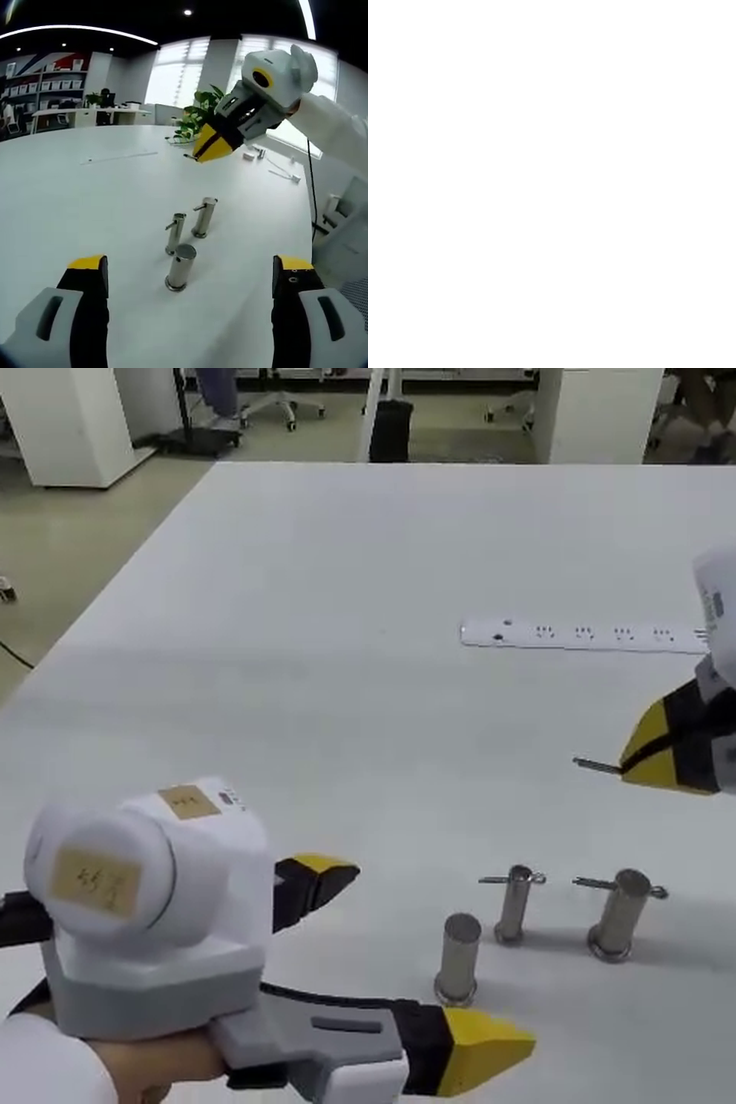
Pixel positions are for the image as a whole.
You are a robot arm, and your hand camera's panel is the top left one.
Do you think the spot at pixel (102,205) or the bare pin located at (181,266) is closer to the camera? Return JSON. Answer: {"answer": "bare pin located at (181,266)"}
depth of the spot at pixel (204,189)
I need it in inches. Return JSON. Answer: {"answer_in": 15.9}
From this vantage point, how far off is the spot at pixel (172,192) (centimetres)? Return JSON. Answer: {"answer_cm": 36.1}
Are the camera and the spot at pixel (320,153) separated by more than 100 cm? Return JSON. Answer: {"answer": true}
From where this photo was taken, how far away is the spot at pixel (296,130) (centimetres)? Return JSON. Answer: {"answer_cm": 185.4}
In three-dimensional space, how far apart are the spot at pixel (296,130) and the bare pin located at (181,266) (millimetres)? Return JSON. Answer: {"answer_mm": 2533}
